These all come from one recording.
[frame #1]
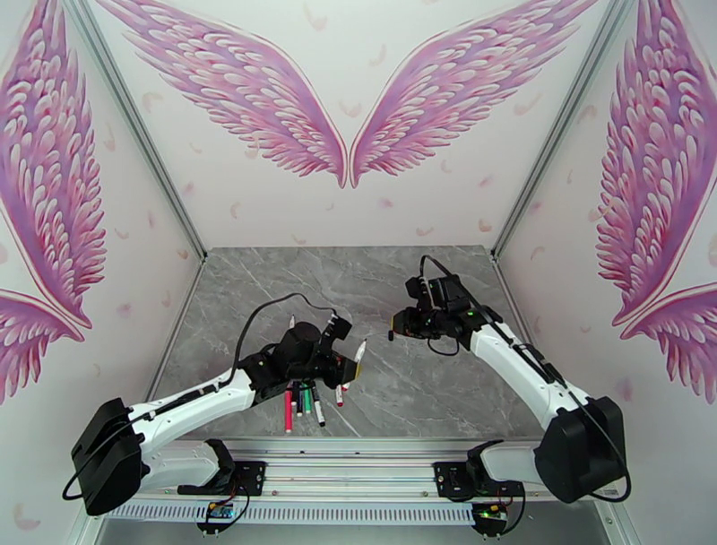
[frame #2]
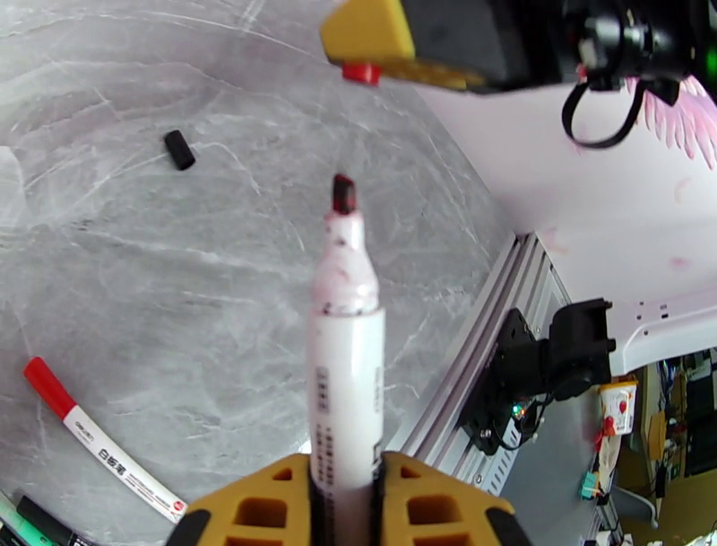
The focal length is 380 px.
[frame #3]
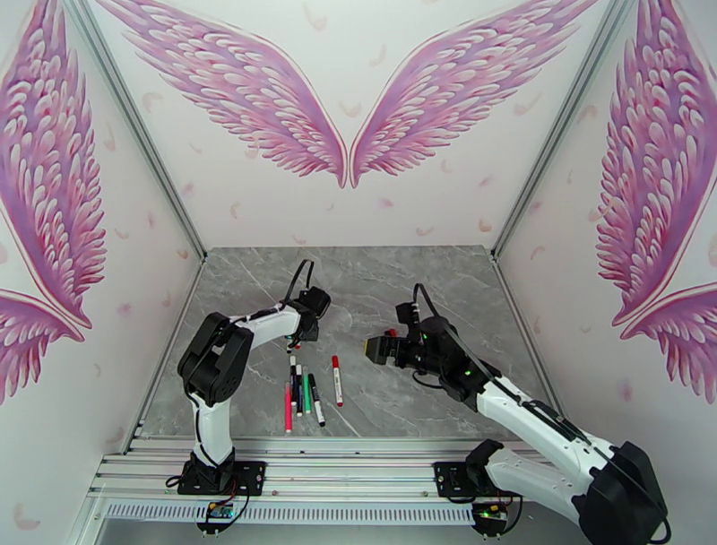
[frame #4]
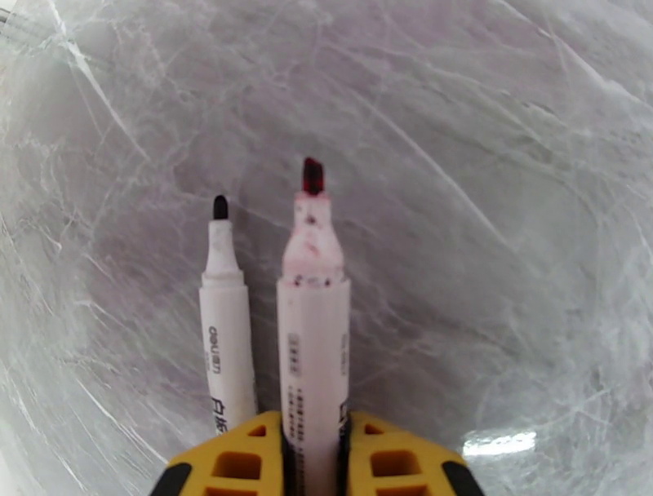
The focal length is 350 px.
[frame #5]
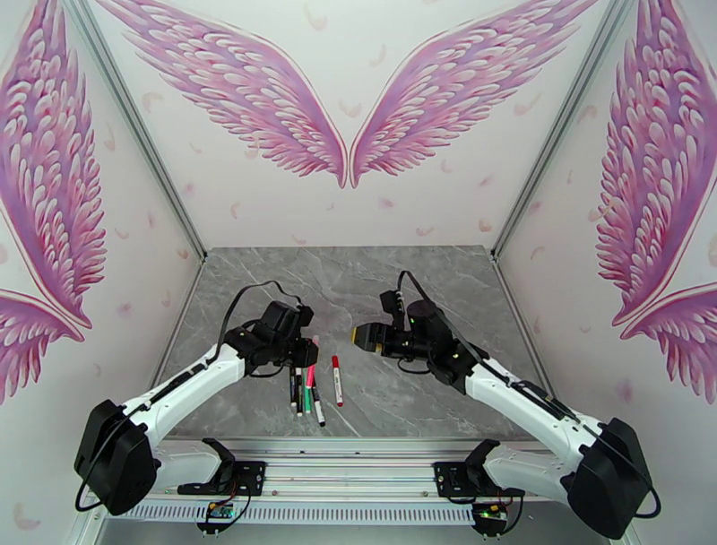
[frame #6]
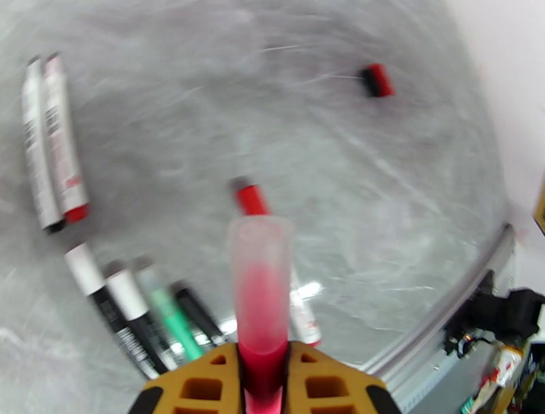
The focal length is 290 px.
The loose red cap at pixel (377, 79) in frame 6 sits 0.256 m from the camera.
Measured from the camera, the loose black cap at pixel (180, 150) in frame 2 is 0.250 m away.
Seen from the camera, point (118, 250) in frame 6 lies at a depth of 0.176 m.
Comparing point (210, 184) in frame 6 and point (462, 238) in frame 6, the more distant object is point (462, 238) in frame 6.
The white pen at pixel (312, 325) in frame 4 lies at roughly 0.066 m from the camera.
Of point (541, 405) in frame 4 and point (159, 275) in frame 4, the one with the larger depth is point (159, 275) in frame 4.
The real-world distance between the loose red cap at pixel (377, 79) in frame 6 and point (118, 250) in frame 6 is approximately 0.284 m.
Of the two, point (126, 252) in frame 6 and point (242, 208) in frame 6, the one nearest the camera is point (126, 252) in frame 6.
